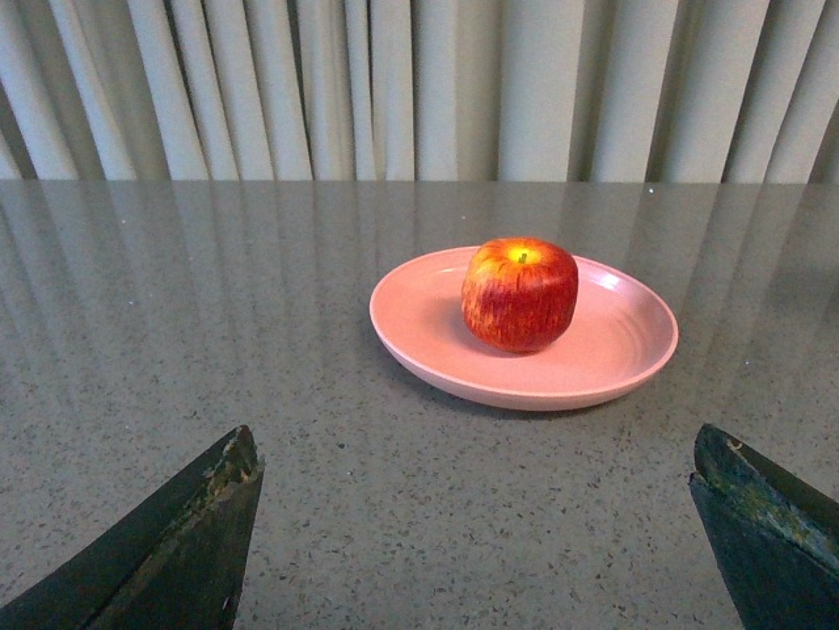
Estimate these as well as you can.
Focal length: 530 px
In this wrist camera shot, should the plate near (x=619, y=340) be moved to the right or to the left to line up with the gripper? left
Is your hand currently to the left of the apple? yes
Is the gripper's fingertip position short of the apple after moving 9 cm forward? yes
